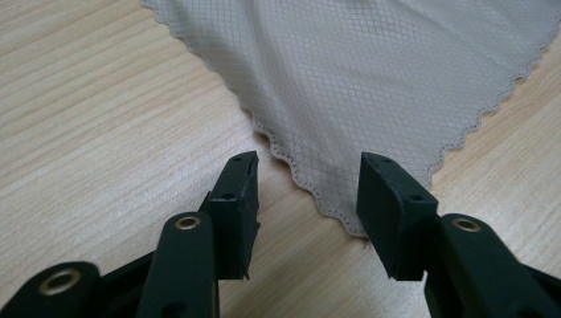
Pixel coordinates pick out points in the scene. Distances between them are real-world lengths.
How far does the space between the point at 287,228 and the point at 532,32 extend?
0.169 m

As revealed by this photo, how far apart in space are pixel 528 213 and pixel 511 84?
2.57 inches

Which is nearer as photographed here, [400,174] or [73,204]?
[400,174]

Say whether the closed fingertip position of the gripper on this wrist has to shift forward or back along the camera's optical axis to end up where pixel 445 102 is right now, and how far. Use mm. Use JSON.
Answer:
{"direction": "forward", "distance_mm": 20}

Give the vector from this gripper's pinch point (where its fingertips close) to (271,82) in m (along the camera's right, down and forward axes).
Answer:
(-0.014, -0.043, 0.020)

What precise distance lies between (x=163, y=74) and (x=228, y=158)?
0.172ft

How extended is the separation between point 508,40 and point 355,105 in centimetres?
9.7

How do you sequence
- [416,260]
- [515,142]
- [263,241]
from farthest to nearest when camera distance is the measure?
[515,142], [263,241], [416,260]

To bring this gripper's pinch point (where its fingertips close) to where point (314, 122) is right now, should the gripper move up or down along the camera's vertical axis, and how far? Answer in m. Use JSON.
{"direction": "up", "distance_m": 0.024}

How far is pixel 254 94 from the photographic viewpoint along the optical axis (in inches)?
5.14

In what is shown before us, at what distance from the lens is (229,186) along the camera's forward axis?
76 millimetres

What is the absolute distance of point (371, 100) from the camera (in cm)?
13.2

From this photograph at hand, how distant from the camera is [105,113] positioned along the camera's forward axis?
12.3 centimetres

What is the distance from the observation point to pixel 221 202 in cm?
6.9

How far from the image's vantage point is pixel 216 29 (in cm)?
14.4

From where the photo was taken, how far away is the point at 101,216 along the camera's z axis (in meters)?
0.106

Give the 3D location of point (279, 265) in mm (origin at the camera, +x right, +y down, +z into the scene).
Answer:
(0, 38, 103)

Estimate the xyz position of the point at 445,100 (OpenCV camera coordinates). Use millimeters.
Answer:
(77, -28, 134)

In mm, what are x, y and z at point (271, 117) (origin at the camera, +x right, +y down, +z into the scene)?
(-4, -18, 126)

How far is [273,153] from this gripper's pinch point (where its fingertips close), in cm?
1.7

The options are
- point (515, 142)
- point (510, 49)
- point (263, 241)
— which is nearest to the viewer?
point (263, 241)

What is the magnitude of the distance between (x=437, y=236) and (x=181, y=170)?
9.1cm

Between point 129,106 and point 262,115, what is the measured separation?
0.058 m

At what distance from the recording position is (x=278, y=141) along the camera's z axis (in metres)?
0.122

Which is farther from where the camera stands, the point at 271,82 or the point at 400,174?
the point at 271,82

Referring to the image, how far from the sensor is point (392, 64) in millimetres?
141

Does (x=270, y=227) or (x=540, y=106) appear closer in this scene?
(x=270, y=227)
